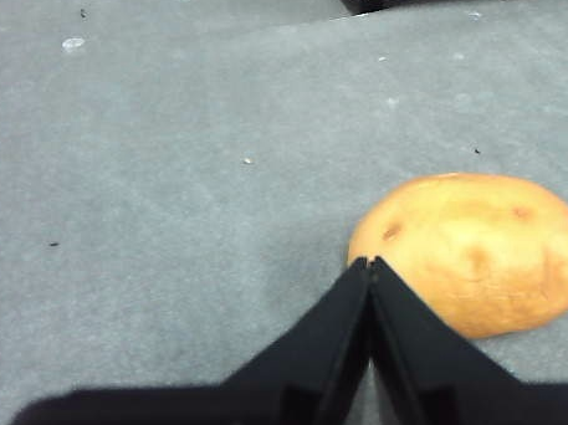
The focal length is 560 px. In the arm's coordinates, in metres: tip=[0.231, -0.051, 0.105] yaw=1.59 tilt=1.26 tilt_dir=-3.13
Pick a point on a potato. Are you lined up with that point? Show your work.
Potato: at (477, 250)
Where the gripper would land if lowered straight down: below the image
Offset right in the image ~ 0.037 m
Offset up in the image ~ 0.054 m
Image right, in the arm's axes = (cos(yaw), sin(yaw)) = (cos(1.59), sin(1.59)) = (-0.019, 1.000)
Image up, in the arm's axes = (-sin(yaw), cos(yaw)) = (-1.000, -0.019)
Move = offset right * image right + offset up * image up = 0.037 * (-0.019, 1.000) + 0.054 * (-1.000, -0.019) = (-0.055, 0.036) m
New position = tip + move = (0.231, -0.051) + (-0.055, 0.036) = (0.176, -0.015) m
Length of the move = sqrt((-0.055)**2 + 0.036**2) = 0.066 m
Lined up (within 0.02 m)? 0.066 >= 0.02, so no
